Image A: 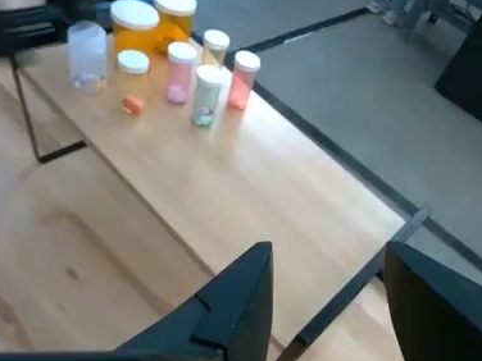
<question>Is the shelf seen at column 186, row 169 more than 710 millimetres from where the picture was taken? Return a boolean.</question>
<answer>false</answer>
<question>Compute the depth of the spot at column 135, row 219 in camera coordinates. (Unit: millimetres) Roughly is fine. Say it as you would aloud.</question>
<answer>five hundred twenty-eight millimetres</answer>
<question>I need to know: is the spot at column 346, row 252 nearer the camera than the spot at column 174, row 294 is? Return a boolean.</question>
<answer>true</answer>
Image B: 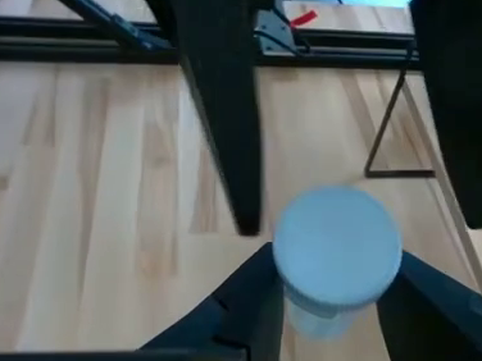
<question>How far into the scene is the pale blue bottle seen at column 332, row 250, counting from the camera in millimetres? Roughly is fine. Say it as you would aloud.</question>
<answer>eighty-two millimetres</answer>
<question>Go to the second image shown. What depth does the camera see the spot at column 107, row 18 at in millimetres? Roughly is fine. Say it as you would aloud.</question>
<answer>five hundred sixty-six millimetres</answer>
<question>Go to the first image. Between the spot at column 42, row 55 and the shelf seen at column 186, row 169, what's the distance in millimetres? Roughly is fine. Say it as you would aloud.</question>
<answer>two hundred two millimetres</answer>
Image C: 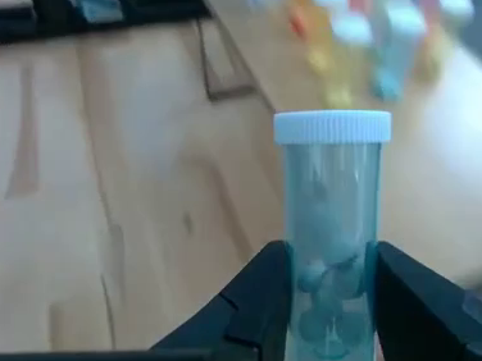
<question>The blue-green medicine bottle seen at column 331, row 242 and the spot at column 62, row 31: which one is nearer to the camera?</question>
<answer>the blue-green medicine bottle seen at column 331, row 242</answer>
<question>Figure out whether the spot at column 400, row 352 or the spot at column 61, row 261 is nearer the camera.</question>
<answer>the spot at column 400, row 352</answer>
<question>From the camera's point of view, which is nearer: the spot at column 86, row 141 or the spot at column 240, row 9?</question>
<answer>the spot at column 240, row 9</answer>
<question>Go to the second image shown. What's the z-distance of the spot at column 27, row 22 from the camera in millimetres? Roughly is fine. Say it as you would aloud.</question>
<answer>six hundred twenty millimetres</answer>
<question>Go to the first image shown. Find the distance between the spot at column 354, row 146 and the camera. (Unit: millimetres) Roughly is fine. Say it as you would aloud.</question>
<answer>two thousand seventeen millimetres</answer>
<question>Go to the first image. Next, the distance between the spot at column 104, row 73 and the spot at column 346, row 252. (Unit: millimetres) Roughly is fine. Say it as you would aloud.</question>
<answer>two hundred ninety-six millimetres</answer>
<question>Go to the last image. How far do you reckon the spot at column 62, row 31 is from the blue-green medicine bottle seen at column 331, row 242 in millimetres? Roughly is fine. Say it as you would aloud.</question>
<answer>six hundred thirty-nine millimetres</answer>
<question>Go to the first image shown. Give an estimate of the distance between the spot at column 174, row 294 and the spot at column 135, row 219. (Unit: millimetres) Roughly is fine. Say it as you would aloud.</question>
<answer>one hundred ten millimetres</answer>
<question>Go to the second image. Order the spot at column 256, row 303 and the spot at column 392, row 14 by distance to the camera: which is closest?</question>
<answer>the spot at column 256, row 303</answer>
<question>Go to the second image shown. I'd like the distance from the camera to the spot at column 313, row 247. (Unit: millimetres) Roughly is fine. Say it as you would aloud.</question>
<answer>eighty-three millimetres</answer>
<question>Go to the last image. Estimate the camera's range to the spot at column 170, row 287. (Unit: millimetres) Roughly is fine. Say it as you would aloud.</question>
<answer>three hundred sixty-nine millimetres</answer>
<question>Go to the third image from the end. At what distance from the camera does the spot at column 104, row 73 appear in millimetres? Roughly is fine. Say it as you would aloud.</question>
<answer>four hundred forty millimetres</answer>
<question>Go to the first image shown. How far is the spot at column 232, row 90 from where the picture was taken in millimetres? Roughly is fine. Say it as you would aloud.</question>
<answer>four hundred sixty millimetres</answer>
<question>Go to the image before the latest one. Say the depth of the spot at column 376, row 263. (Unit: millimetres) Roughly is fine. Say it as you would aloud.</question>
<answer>eighty millimetres</answer>
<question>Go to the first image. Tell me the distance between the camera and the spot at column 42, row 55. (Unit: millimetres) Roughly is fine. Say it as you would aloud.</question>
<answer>four hundred sixty-five millimetres</answer>
